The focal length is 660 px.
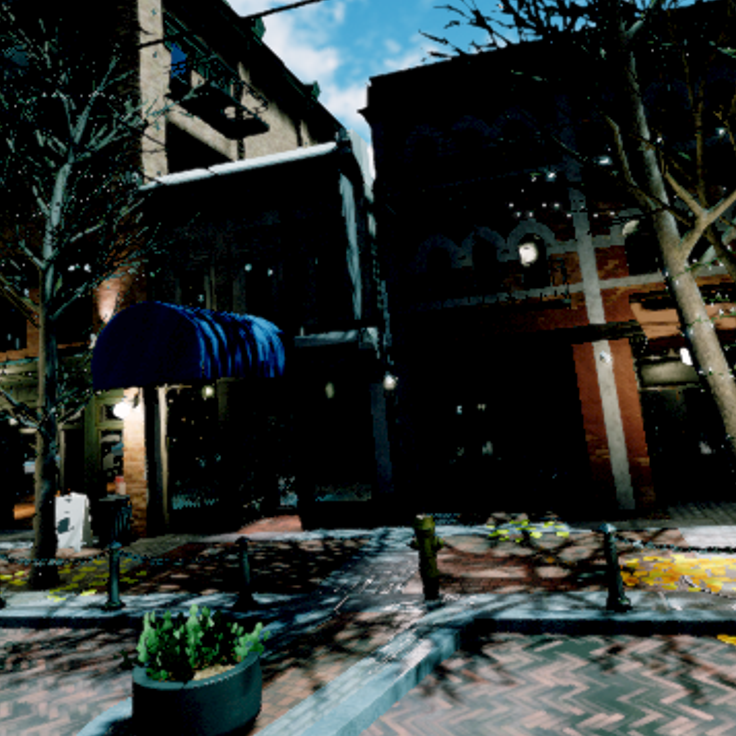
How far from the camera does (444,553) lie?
431 inches

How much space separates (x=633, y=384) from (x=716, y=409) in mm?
4757

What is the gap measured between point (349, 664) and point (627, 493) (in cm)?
761

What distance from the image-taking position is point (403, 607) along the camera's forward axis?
28.0 ft

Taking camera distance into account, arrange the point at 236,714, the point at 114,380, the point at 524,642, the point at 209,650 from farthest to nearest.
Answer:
the point at 114,380
the point at 524,642
the point at 209,650
the point at 236,714

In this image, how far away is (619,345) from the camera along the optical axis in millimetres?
12927

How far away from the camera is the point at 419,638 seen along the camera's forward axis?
7.52 metres

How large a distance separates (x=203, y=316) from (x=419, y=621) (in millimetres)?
5489

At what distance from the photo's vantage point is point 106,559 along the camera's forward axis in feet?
41.6

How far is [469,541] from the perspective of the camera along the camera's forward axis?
11.6 metres

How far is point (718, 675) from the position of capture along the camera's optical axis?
6398 millimetres

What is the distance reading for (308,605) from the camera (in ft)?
29.5

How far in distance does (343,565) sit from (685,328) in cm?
603

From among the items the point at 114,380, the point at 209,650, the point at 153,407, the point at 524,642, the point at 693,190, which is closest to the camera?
the point at 209,650

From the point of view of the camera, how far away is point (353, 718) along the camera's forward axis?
5.95 meters

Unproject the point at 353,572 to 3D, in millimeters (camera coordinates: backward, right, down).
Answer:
(-10293, -213, 2861)

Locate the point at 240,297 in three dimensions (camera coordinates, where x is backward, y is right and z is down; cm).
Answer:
(-1422, -277, -160)

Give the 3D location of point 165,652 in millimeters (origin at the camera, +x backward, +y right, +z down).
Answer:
(-6000, -1690, 2299)

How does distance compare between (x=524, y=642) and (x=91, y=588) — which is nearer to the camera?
(x=524, y=642)

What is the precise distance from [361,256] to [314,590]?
6.41 m

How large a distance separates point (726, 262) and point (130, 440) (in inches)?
460

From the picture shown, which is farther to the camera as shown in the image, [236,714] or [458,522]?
[458,522]

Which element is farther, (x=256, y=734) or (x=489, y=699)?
(x=489, y=699)
